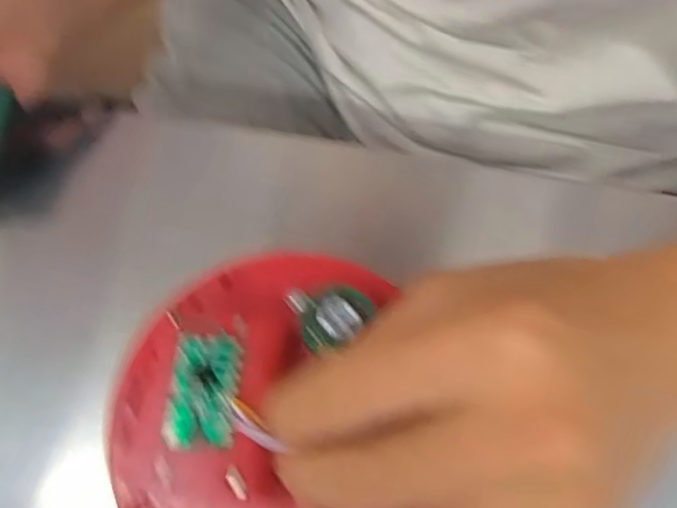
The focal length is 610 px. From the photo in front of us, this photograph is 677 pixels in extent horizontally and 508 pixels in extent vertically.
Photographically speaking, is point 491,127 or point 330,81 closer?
point 491,127

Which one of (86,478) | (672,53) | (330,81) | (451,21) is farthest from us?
(86,478)

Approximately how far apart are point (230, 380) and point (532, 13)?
239mm

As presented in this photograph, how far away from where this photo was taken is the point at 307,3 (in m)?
0.40

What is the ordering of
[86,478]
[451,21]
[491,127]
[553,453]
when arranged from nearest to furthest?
[553,453] → [451,21] → [491,127] → [86,478]

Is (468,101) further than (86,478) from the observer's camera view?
No

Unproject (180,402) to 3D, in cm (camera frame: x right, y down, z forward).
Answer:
(-5.2, 4.9, 20.3)

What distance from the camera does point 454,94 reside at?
1.194ft

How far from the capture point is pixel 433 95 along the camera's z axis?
1.206 ft

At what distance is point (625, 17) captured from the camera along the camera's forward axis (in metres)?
0.29

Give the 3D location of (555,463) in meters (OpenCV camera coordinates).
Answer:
(0.052, 0.050, 0.147)

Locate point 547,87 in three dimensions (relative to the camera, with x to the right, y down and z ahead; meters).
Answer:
(0.117, -0.093, 0.344)

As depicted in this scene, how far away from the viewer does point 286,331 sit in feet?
0.72

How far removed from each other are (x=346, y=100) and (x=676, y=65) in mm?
202

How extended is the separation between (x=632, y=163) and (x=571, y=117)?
0.173 ft

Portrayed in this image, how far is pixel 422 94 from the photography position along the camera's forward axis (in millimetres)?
369

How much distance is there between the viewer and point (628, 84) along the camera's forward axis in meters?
0.32

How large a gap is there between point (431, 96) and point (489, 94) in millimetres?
34

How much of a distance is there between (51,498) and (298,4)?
4.233 feet

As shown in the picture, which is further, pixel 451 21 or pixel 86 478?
pixel 86 478

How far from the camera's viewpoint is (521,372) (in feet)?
0.48

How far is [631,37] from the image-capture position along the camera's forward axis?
300 millimetres

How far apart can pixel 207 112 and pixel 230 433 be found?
0.849 ft
